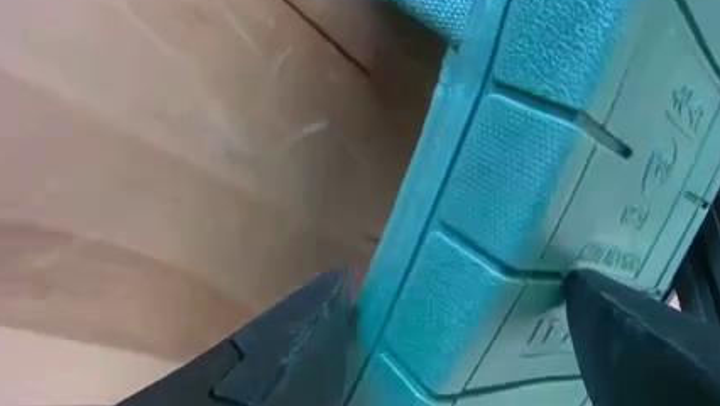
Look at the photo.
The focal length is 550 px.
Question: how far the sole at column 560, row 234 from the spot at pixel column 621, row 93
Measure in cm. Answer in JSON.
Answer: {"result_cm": 2.5}

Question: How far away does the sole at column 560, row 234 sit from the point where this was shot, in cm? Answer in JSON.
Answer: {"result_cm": 9.2}

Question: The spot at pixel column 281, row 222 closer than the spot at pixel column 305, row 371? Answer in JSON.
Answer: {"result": false}

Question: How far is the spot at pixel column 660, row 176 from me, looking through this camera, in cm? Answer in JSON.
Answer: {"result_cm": 10.7}

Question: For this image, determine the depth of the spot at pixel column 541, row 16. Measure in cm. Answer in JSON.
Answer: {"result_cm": 8.2}

